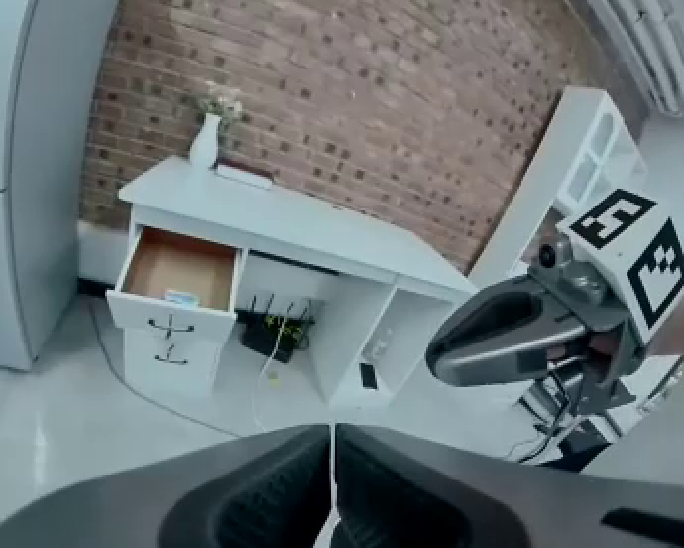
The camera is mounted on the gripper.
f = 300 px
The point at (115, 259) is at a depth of 1323 millimetres.
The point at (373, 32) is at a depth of 1198 millimetres.
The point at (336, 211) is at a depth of 1460 millimetres.
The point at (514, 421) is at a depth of 1905 millimetres.
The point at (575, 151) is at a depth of 1469 millimetres.
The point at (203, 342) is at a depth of 1031 millimetres.
